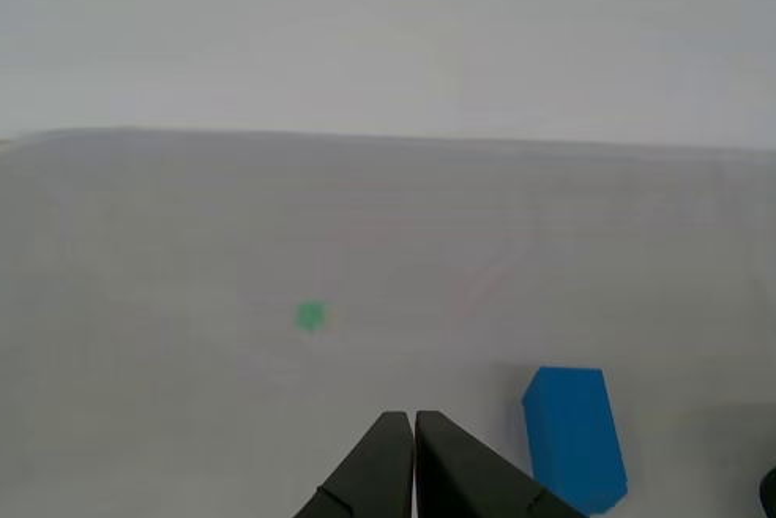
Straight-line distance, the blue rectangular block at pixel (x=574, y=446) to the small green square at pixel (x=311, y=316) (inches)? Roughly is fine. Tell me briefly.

Close to 8 inches.

